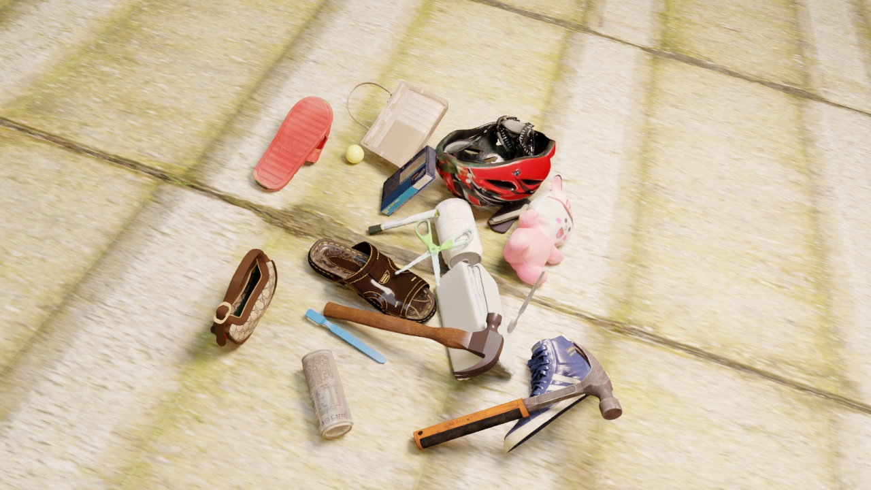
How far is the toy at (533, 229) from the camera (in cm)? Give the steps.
Edges: (559, 175), (528, 283)
True span across the view ≈ 22.5 cm
Apparent span = √((559 − 528)² + (283 − 175)²) = 112 px
Focal length ≈ 620 px
Depth = focal length × true span / apparent span = 620 × 22.5 / 112 = 124.6 cm
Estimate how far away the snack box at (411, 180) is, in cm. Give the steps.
Edges: (380, 204), (436, 157)
True span across the view ≈ 14.7 cm
Apparent span = √((436 − 380)² + (204 − 157)²) = 73 px
Depth = focal length × true span / apparent span = 620 × 14.7 / 73 = 124.8 cm
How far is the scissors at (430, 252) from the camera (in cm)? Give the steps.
Edges: (461, 230), (437, 286)
True span across the view ≈ 11.2 cm
Apparent span = √((461 − 437)² + (286 − 230)²) = 61 px
Depth = focal length × true span / apparent span = 620 × 11.2 / 61 = 113.8 cm
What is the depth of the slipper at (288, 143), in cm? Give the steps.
Edges: (324, 100), (269, 191)
True span across the view ≈ 22.6 cm
Apparent span = √((324 − 269)² + (191 − 100)²) = 106 px
Depth = focal length × true span / apparent span = 620 × 22.6 / 106 = 132.2 cm
